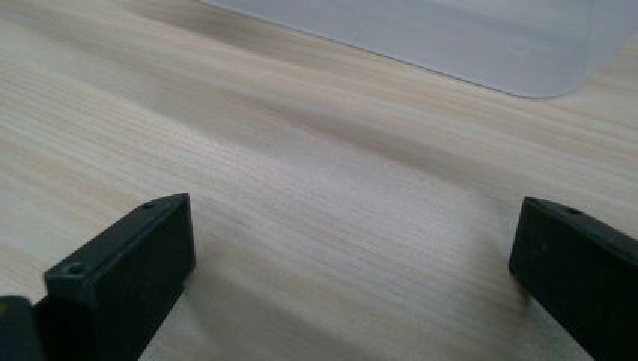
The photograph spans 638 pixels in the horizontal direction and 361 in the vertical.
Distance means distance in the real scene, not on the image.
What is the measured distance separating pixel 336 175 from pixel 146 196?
6.4 cm

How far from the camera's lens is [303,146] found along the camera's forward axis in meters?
0.118

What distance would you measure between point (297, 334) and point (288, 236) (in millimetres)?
28

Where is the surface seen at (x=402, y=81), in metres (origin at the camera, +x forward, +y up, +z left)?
(0.132, 0.040, -0.034)

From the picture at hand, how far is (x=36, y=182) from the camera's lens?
0.365ft

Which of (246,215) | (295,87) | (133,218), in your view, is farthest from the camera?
(295,87)

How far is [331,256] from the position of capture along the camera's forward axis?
10.1 cm

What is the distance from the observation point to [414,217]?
106mm

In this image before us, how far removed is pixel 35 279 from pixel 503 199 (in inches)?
5.87

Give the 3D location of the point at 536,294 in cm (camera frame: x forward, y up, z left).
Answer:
(7.8, -2.7, -5.2)

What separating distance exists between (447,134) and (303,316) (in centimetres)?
8.1

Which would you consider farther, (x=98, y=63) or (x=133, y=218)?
(x=98, y=63)

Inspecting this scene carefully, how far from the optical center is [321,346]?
90 millimetres

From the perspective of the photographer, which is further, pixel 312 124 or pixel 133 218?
pixel 312 124

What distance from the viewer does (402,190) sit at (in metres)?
0.111

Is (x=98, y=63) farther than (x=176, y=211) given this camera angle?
Yes

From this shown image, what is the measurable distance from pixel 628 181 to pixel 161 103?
171mm

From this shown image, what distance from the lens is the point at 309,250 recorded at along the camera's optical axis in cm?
10.1

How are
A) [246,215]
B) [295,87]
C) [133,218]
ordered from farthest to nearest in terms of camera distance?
[295,87] → [246,215] → [133,218]

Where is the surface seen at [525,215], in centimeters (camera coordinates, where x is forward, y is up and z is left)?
(7.8, -0.9, -5.0)

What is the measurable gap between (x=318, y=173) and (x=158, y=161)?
5.6 cm

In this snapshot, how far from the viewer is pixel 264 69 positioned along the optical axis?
13.4 centimetres

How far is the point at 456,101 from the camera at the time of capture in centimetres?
12.7
